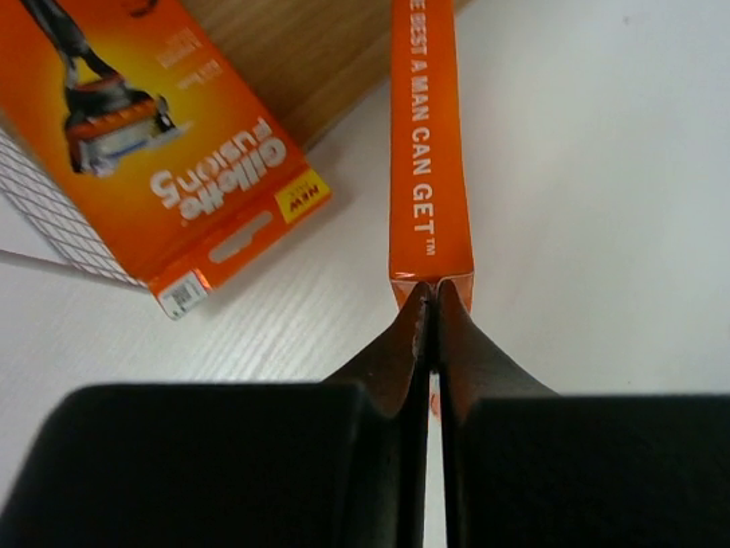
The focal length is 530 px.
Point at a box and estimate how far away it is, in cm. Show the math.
Location: (126, 105)
Edges: (52, 177), (213, 45)
Apparent size = √((213 − 52)² + (177 − 45)²) = 208 px
Real size ≈ 10.0 cm
Depth = focal length × real size / apparent size = 530 × 10.0 / 208 = 25.5 cm
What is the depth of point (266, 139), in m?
0.263
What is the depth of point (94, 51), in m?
0.262
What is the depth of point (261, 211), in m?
0.262
